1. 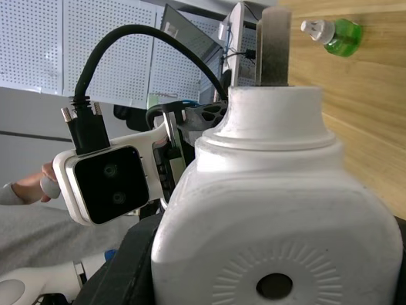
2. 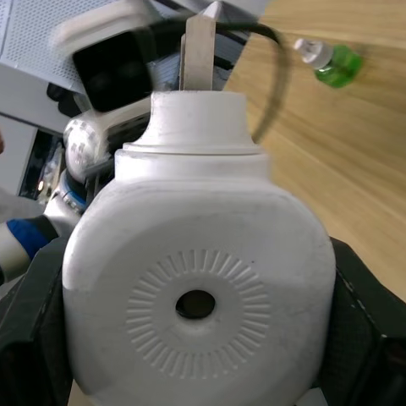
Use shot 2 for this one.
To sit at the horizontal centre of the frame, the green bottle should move left.
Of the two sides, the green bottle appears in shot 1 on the right.
